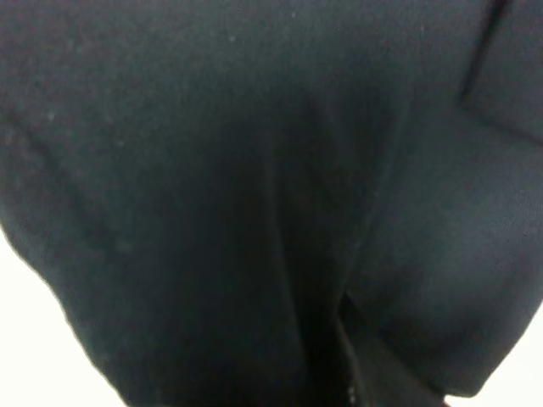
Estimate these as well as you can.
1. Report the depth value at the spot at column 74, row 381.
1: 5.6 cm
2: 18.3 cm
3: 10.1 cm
2
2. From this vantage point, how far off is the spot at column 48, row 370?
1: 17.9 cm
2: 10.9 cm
1
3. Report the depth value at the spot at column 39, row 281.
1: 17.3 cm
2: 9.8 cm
1
